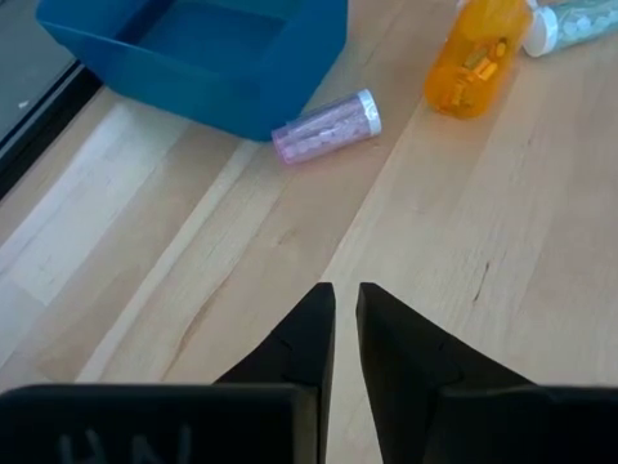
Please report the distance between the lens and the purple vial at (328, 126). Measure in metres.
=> 0.245
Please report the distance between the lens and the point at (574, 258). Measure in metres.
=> 0.203
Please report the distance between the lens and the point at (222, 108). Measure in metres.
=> 0.253
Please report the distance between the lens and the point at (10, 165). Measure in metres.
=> 0.295
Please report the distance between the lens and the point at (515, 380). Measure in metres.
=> 0.062
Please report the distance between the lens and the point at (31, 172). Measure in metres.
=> 0.301
